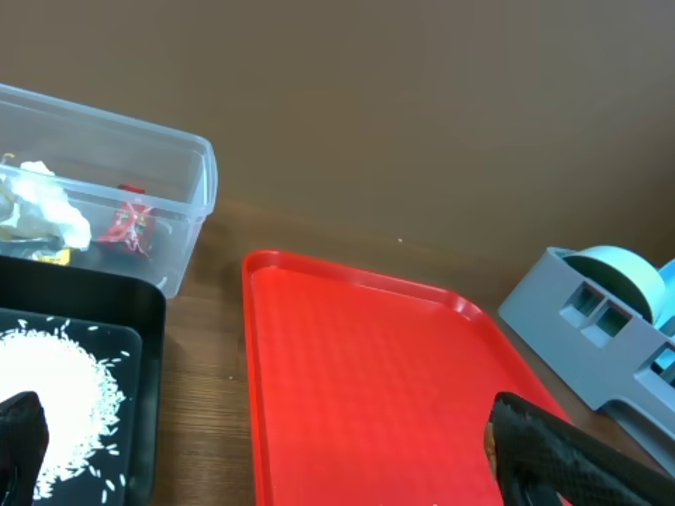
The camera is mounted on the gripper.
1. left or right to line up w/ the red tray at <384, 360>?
right
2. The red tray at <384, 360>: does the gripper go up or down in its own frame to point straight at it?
down
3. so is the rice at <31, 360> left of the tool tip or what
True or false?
true
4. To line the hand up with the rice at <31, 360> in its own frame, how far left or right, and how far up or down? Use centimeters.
left: 15.6 cm, down: 12.0 cm
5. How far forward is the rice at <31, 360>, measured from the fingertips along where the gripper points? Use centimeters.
approx. 16.4 cm
